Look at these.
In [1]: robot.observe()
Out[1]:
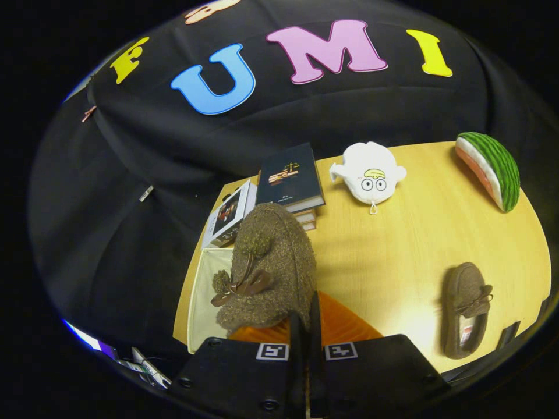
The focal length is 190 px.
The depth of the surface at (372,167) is 41 centimeters.
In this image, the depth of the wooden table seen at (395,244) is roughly 36 centimeters.
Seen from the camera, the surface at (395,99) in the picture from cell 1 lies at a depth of 51 centimeters.
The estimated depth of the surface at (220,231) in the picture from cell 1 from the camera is 54 centimeters.
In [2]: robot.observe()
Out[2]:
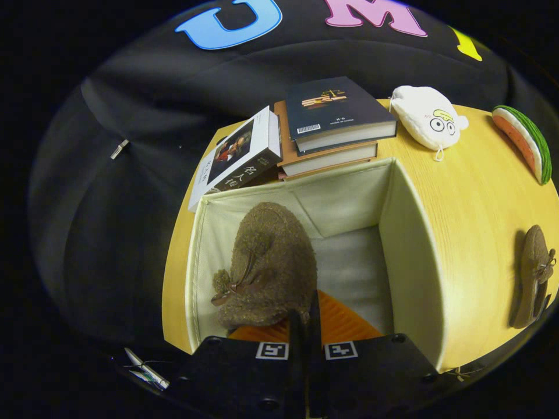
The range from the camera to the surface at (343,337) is 7 centimeters.
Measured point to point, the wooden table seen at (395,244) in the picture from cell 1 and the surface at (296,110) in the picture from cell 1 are 62 centimeters apart.
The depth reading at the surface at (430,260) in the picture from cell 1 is 29 centimeters.
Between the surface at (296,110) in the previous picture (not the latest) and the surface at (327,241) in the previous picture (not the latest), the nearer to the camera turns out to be the surface at (327,241) in the previous picture (not the latest).
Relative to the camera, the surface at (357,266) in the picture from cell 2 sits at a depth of 25 centimeters.
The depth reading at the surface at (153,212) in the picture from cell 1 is 89 centimeters.
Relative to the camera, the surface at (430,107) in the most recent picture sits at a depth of 23 centimeters.
